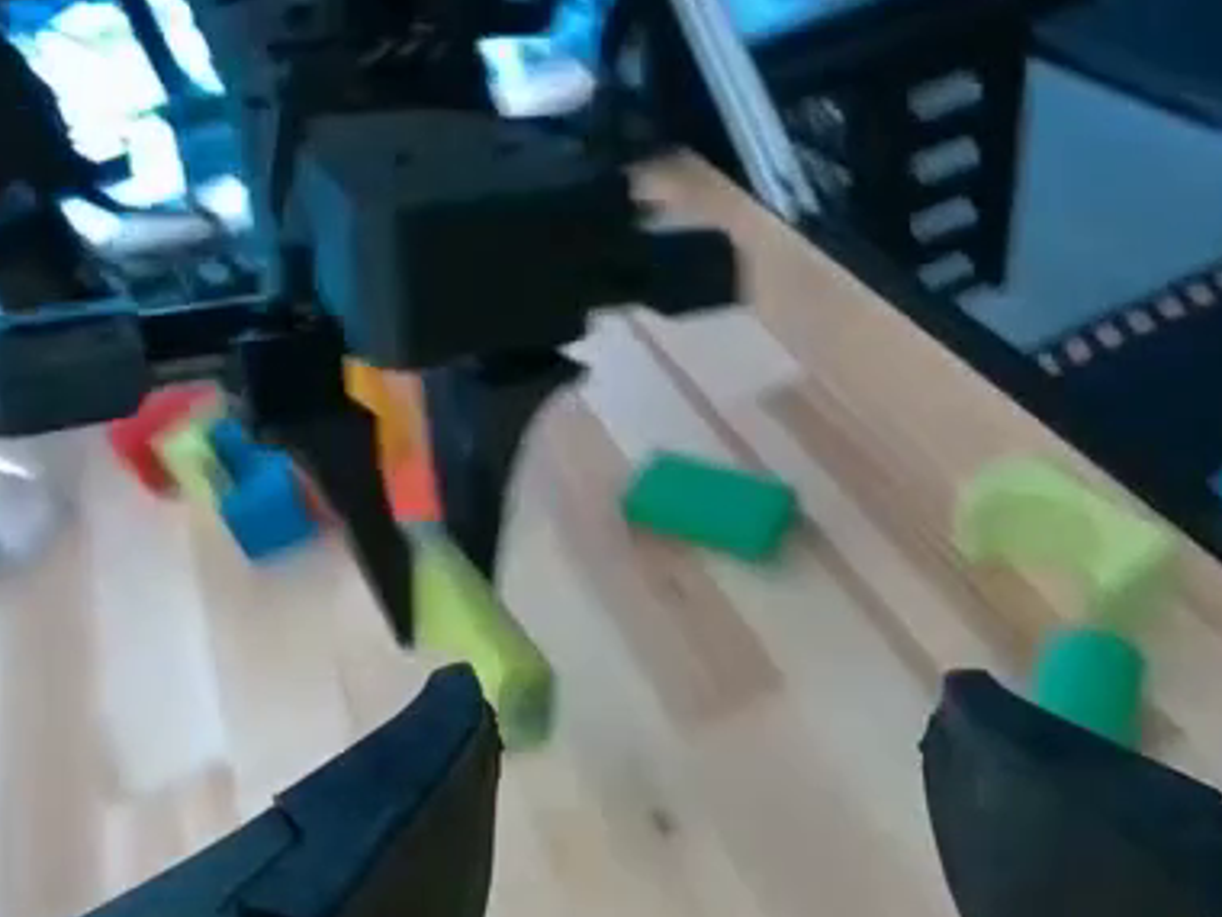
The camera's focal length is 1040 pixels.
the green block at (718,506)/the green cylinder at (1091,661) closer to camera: green cylinder
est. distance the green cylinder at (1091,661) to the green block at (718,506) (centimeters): 13.6
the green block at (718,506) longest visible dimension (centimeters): 5.9
